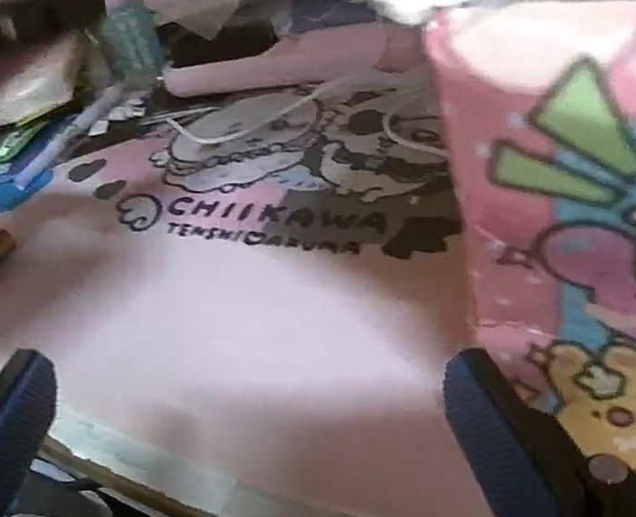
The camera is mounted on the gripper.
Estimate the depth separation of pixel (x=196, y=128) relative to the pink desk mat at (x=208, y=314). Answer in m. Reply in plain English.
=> Relative to the pink desk mat at (x=208, y=314), pixel (x=196, y=128) is further back by 0.128 m.
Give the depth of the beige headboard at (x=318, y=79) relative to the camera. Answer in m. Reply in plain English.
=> This photo doesn't show any beige headboard.
